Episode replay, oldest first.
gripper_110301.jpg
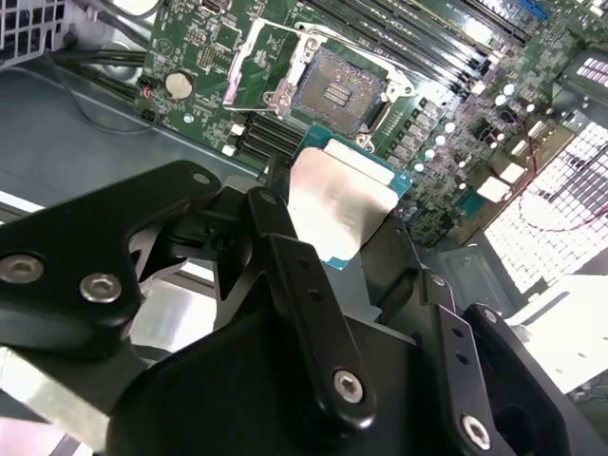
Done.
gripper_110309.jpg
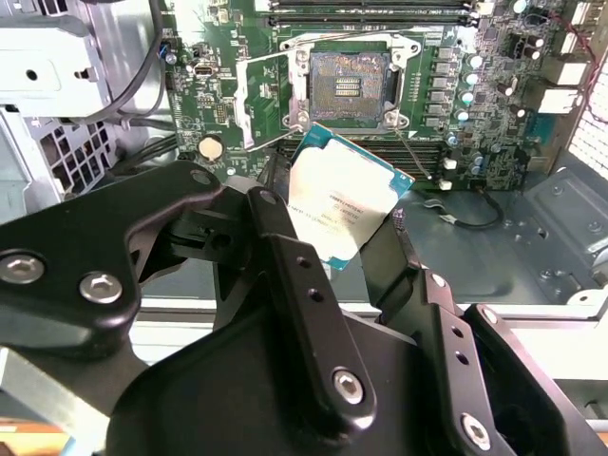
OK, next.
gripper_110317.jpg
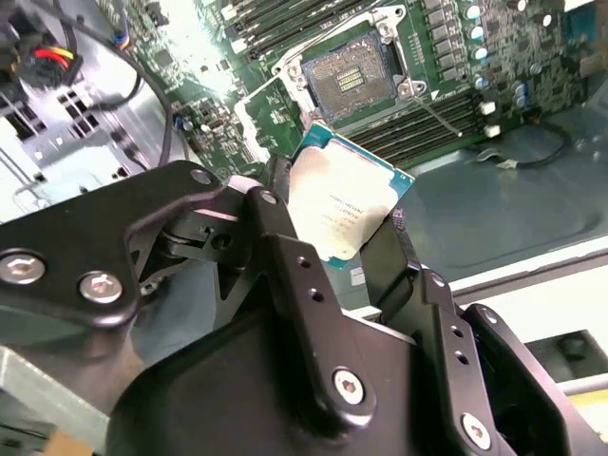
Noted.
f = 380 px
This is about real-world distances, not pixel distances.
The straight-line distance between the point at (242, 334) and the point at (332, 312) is 1.9 cm.
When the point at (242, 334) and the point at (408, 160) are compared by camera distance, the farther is the point at (408, 160).
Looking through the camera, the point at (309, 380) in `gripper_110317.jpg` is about 6.1 cm away.
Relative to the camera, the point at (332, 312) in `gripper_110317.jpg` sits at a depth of 7.7 cm.
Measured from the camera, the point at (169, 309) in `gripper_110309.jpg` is 22.3 cm away.
